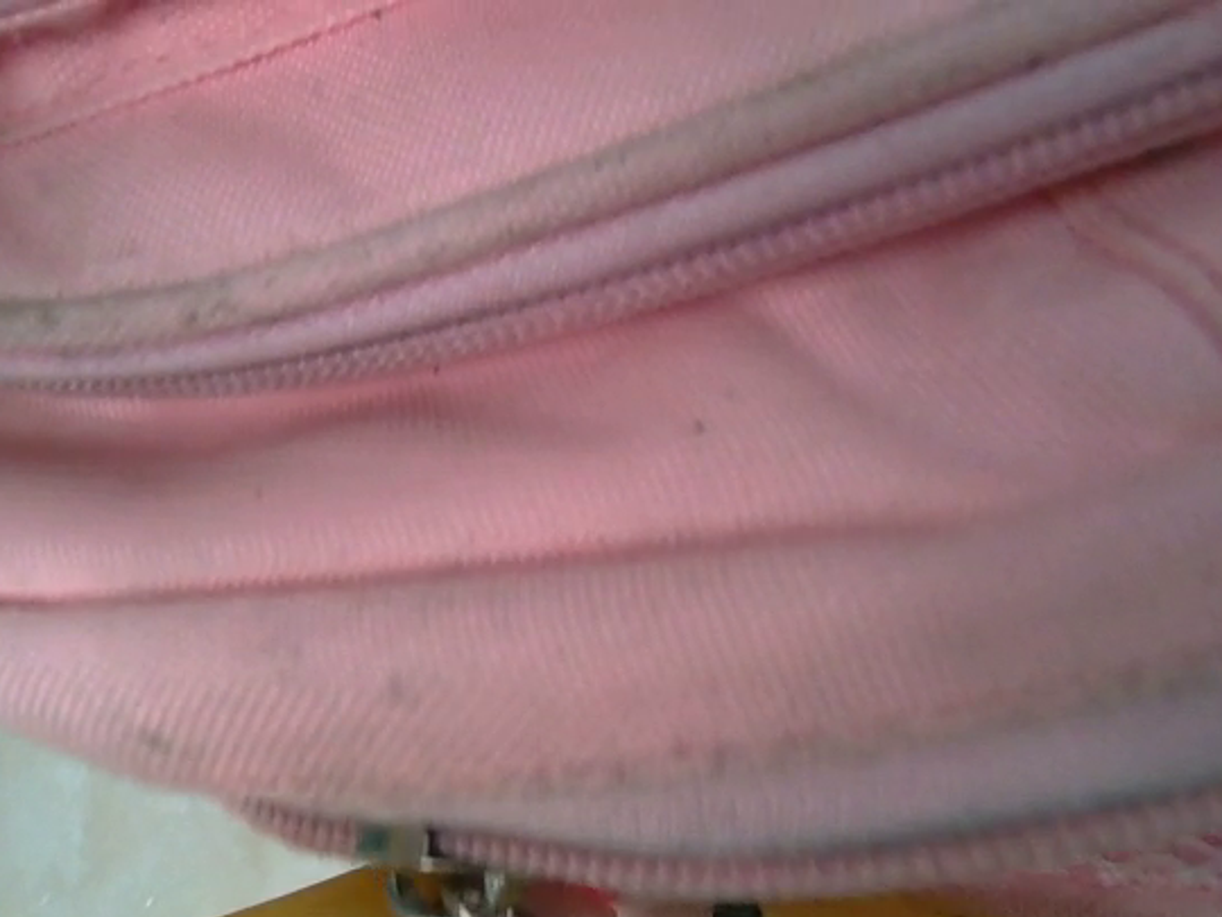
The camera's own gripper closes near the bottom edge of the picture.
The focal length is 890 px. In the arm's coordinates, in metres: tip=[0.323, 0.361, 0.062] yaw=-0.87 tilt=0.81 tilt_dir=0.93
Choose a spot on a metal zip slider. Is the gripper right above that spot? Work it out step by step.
Metal zip slider: at (433, 897)
Spot straight below the gripper: (601, 889)
Offset right in the picture ≈ -0.010 m
Offset up in the picture ≈ -0.001 m
Picture right, in the arm's axes = (cos(yaw), sin(yaw)) = (cos(-0.87), sin(-0.87)) = (0.645, -0.764)
Picture up, in the arm's axes = (-sin(yaw), cos(yaw)) = (0.764, 0.645)
Move = offset right * picture right + offset up * picture up = -0.010 * (0.645, -0.764) + (-0.001) * (0.764, 0.645) = (-0.007, 0.007) m
Goal = tip + move = (0.323, 0.361) + (-0.007, 0.007) = (0.316, 0.368) m
Length of the move = sqrt((-0.007)^2 + 0.007^2) = 0.010 m
Lined up (within 0.02 m)? 0.010 < 0.02, so yes
